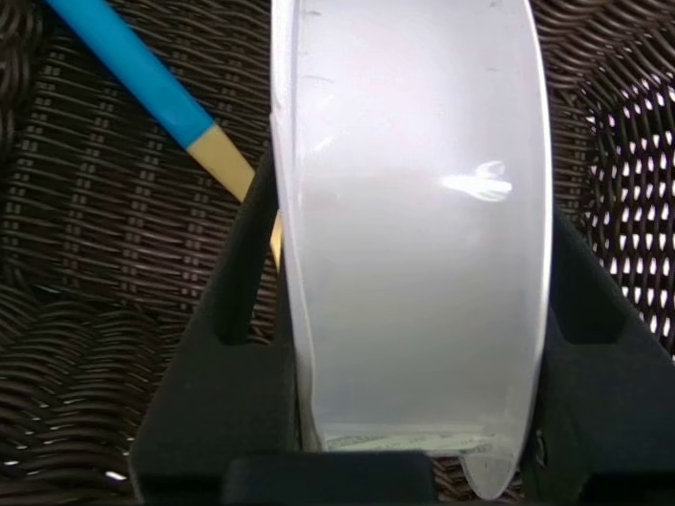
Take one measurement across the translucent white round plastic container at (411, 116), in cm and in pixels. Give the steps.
True size ≈ 3.4 cm
Edge pixels: (283, 212), (551, 212)
Apparent size = 551 − 283 = 268 px
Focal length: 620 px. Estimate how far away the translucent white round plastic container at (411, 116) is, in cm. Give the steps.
Distance = focal length × true size / apparent size = 620 × 3.4 / 268 = 7.9 cm
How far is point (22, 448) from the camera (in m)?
0.145
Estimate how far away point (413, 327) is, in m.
0.080
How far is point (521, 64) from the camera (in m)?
0.085
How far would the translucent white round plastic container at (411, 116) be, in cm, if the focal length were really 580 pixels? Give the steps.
Distance = focal length × true size / apparent size = 580 × 3.4 / 268 = 7.4 cm
